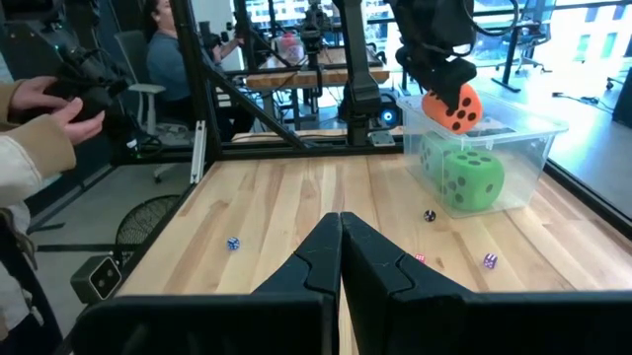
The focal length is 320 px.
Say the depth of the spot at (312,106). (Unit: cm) 306.0
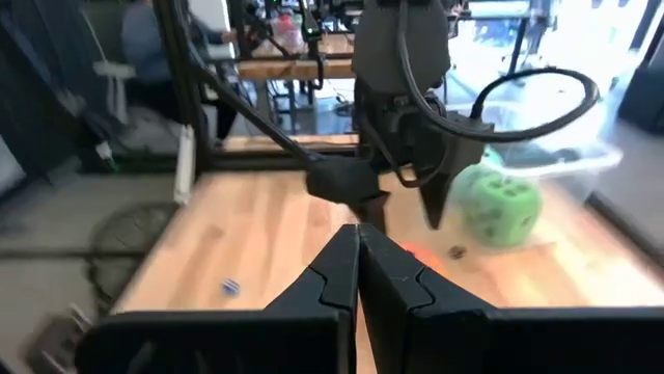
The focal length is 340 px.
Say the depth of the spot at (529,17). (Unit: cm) 367.3
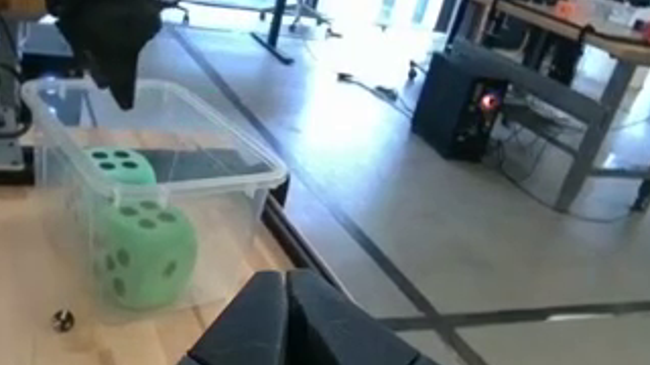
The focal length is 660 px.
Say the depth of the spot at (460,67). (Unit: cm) 359.4
